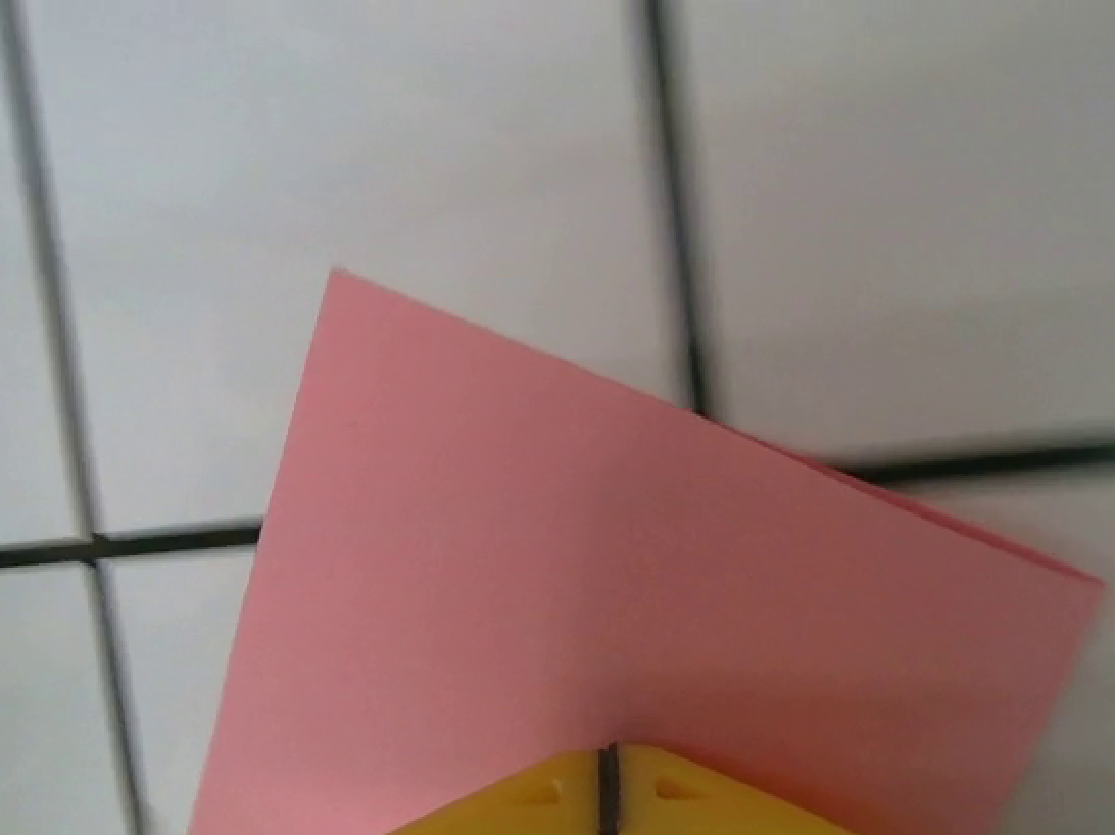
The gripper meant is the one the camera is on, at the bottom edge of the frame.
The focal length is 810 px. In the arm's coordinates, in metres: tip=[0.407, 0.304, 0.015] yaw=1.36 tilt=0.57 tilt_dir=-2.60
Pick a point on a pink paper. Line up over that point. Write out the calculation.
Pink paper: at (523, 562)
Going straight down, the gripper lands at: (620, 787)
Gap right in the image ~ -0.012 m
Gap up in the image ~ 0.026 m
Image right, in the arm's axes = (cos(yaw), sin(yaw)) = (cos(1.36), sin(1.36)) = (0.209, 0.978)
Image up, in the arm's axes = (-sin(yaw), cos(yaw)) = (-0.978, 0.209)
Move = gap right * image right + gap up * image up = -0.012 * (0.209, 0.978) + 0.026 * (-0.978, 0.209) = (-0.028, -0.006) m
Target = tip + move = (0.407, 0.304) + (-0.028, -0.006) = (0.379, 0.298) m
Distance to move = sqrt((-0.028)**2 + (-0.006)**2) = 0.029 m
Lined up before moving (within 0.02 m)? 0.029 >= 0.02, so no
